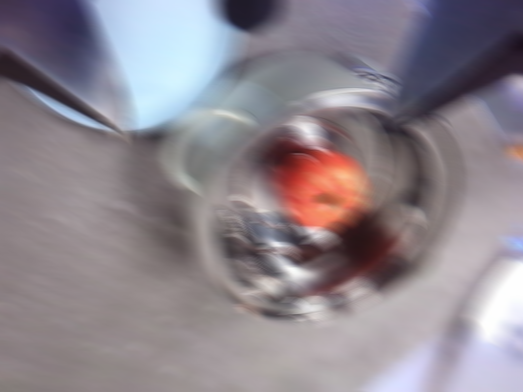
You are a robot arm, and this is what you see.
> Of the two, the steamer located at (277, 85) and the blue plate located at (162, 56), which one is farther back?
blue plate
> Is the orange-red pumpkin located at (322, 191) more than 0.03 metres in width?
yes
